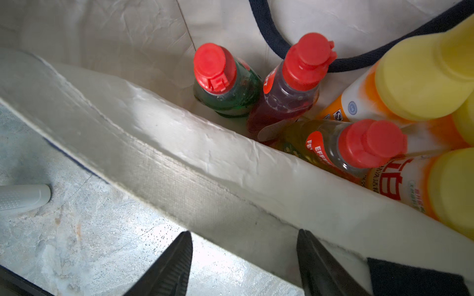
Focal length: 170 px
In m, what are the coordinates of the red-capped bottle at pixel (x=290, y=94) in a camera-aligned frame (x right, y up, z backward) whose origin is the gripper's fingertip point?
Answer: (0.040, 0.092, -0.045)
